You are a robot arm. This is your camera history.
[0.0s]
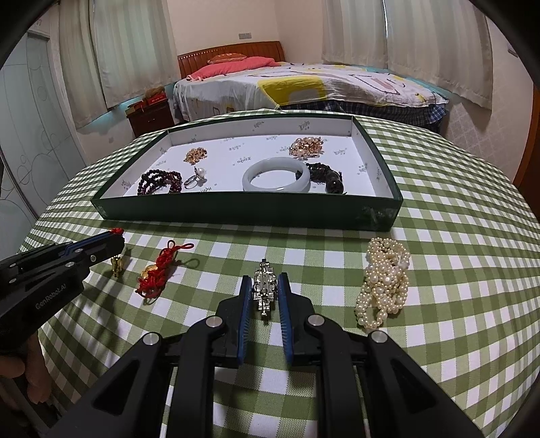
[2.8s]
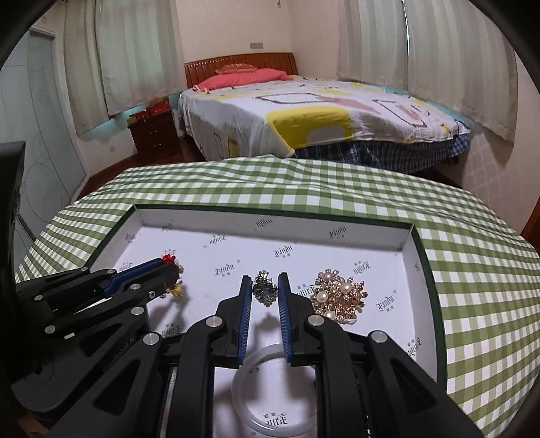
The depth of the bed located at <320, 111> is forty centimetres.
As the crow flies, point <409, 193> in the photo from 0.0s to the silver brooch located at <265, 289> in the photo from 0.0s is eighteen centimetres.
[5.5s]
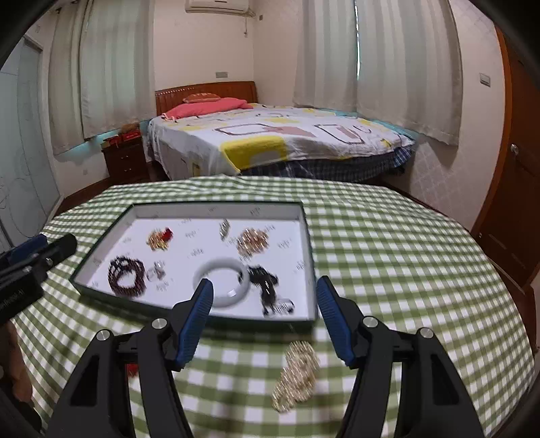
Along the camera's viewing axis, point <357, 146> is eighty-five centimetres out.
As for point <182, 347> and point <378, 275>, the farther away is point <378, 275>.
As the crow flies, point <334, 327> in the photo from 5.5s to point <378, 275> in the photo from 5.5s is twenty centimetres.
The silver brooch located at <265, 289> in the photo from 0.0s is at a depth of twelve centimetres.
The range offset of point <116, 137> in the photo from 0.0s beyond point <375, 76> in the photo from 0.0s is one hundred centimetres.
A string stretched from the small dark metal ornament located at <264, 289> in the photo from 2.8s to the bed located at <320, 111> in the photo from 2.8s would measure forty-three centimetres.
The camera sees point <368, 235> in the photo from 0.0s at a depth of fifteen centimetres.
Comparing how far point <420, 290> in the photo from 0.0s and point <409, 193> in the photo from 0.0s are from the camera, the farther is point <409, 193> in the photo from 0.0s.
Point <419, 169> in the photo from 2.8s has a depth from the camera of sixty-nine centimetres.
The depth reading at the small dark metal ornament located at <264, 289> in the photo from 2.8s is twelve centimetres.
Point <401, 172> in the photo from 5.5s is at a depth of one hundred twenty-nine centimetres.
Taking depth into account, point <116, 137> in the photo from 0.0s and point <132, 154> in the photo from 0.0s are two hundred twenty-four centimetres apart.
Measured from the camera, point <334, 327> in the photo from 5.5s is eight centimetres away.
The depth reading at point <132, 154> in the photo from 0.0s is thirty-eight centimetres.
